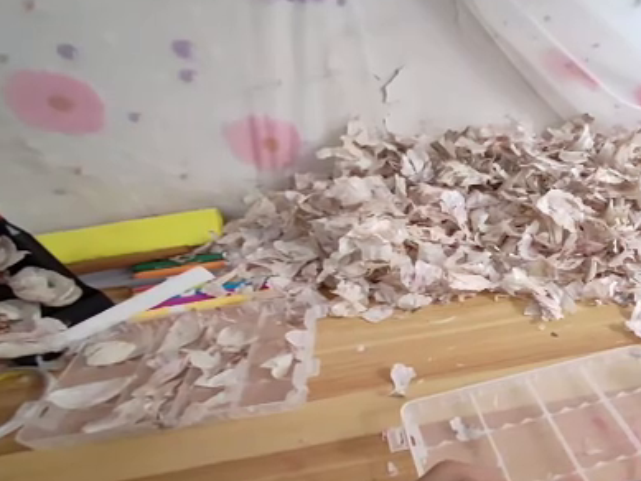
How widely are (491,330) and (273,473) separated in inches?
7.94

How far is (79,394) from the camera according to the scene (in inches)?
18.44

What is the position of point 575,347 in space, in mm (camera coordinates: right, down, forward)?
(189, 110, 358)

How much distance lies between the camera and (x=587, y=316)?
0.384 meters

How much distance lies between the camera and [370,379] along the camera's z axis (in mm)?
394

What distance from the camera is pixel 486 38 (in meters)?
0.521

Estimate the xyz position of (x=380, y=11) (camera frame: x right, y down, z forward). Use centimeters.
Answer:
(5.9, -27.9, 52.0)

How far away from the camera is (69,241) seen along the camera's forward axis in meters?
0.704

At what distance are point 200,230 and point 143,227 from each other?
67mm

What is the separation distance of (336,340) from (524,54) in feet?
1.351

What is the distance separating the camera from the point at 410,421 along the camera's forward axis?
32.8cm

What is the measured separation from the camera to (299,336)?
1.484ft

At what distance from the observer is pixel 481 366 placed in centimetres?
37.1

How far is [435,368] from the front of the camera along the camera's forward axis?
384 millimetres

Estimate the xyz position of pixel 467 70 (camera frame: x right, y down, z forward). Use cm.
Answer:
(15.1, -23.9, 55.3)
